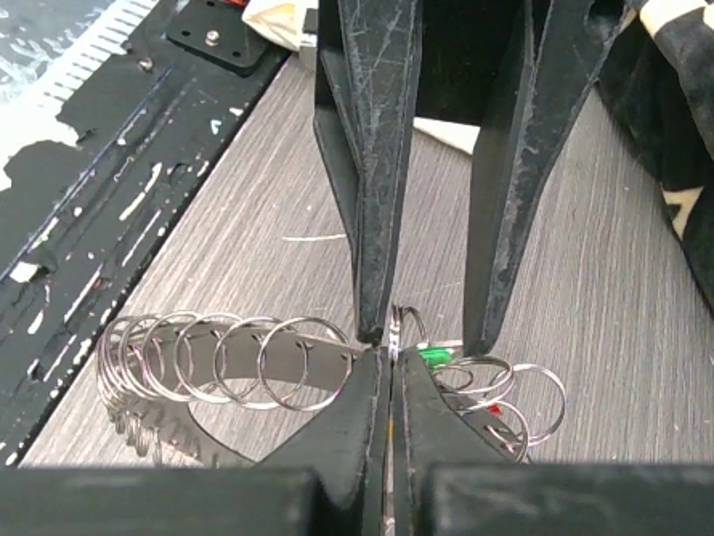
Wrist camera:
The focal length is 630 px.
Question: For this image, determine the depth of pixel (76, 124).
[A] 42.4 cm [B] 24.6 cm [C] 14.2 cm
Answer: A

Question: For this image, determine the depth of pixel (281, 124).
[A] 24.2 cm [B] 46.1 cm
Answer: B

Question: For this image, determine the depth of pixel (357, 44).
[A] 79.3 cm [B] 43.9 cm [C] 24.2 cm [D] 13.4 cm
Answer: D

Question: For this image, determine the depth of pixel (475, 82).
[A] 55.9 cm [B] 98.4 cm [C] 18.1 cm [D] 31.8 cm
Answer: C

Question: For this image, determine the depth of pixel (669, 42).
[A] 29.0 cm [B] 41.5 cm [C] 59.3 cm [D] 20.3 cm
Answer: B

Question: For this image, determine the depth of pixel (339, 64).
[A] 31.1 cm [B] 9.2 cm [C] 16.9 cm
Answer: C

